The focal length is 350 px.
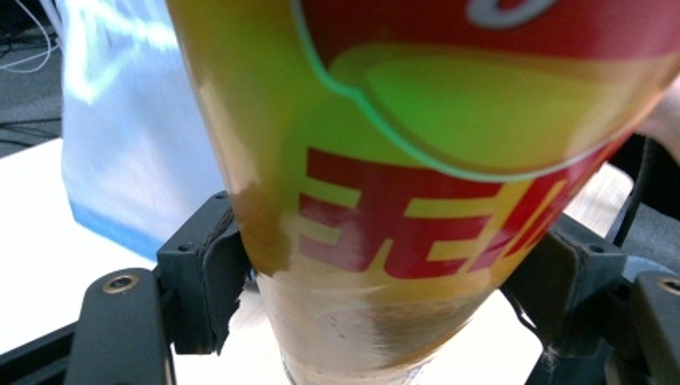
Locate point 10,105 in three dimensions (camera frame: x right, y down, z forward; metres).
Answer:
(-1.366, -0.364, 1.433)

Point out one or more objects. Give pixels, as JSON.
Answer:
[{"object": "yellow can", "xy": [417, 161]}, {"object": "blue-lined bin", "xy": [121, 137]}]

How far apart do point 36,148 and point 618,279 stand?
0.61 meters

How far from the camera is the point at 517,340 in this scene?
1.151 ft

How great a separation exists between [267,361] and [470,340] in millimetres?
200

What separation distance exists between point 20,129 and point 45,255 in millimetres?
1398

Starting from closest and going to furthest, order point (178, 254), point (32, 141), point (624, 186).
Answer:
1. point (178, 254)
2. point (624, 186)
3. point (32, 141)

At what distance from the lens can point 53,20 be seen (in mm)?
1575

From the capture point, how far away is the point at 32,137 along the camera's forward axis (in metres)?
1.33

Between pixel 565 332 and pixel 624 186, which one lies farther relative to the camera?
pixel 624 186

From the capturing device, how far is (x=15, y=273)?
348 millimetres

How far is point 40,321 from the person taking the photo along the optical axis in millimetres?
320

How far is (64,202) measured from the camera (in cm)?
40.9

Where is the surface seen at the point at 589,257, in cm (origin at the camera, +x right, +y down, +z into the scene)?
(5.1, 1.3, 7.1)

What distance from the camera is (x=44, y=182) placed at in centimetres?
42.6

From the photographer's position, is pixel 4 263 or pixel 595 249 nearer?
pixel 595 249

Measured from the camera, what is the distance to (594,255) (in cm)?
7.1

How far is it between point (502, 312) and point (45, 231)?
0.51 metres
